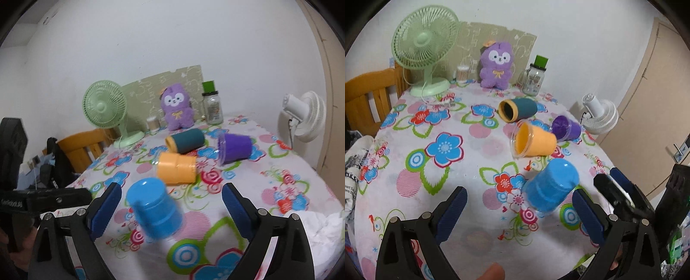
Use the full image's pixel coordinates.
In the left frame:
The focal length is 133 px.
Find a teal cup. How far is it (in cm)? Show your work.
Pixel: (186, 141)
Edges: (182, 132), (188, 152)
Apparent size = √((188 - 182)² + (152 - 132)²) = 21 px
True size ≈ 6.0 cm
Depth = focal length · true size / apparent size = 133 · 6.0 / 21 = 38.0 cm
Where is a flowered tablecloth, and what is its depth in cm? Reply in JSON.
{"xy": [269, 179], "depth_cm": 19.8}
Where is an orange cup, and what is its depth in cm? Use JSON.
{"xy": [177, 170], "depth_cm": 23.3}
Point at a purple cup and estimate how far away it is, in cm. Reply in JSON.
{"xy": [235, 149], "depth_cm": 25.6}
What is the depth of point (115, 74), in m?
0.606
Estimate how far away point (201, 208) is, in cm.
19.9
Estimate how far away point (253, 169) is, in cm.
24.0
